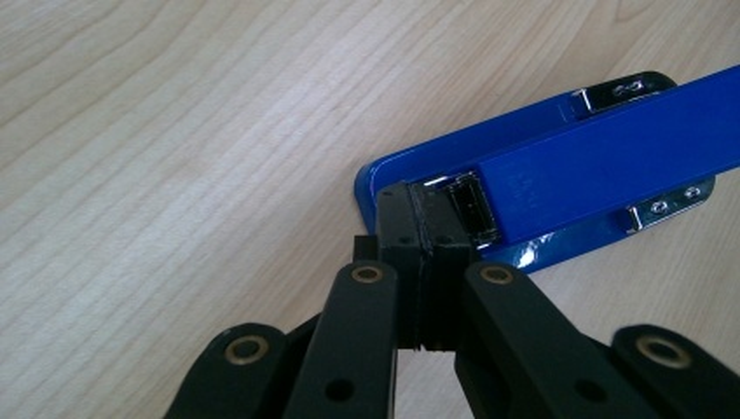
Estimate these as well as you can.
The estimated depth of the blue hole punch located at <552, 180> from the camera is 0.109 m.
